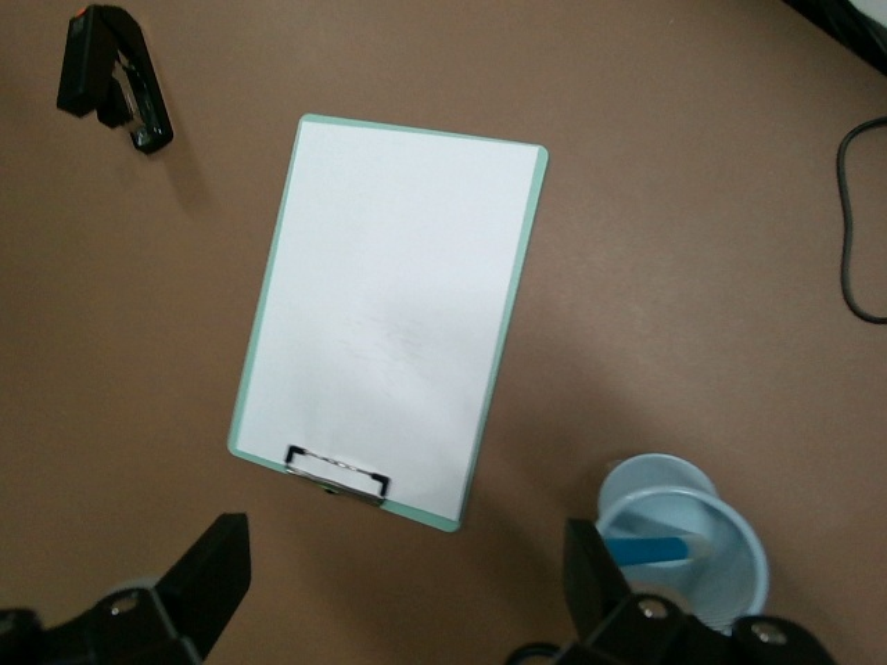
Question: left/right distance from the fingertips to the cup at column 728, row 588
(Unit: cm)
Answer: For the fingers to line up with the cup at column 728, row 588, the hand should shift 17.3 centimetres right.

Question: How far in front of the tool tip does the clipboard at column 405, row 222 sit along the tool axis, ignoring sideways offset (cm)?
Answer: To be level with the clipboard at column 405, row 222, the gripper must still advance 29.2 centimetres.

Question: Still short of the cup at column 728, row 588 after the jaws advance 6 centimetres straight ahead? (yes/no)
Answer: yes

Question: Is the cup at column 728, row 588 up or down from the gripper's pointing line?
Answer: For pointing at the cup at column 728, row 588, the required vertical shift in the tool frame is down.

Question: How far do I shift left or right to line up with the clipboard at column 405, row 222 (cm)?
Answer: To line the gripper up with the clipboard at column 405, row 222, it needs to move 2.0 centimetres left.

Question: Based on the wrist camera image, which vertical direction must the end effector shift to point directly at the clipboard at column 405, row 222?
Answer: To face the clipboard at column 405, row 222 head-on, the arm should shift in its camera frame up.

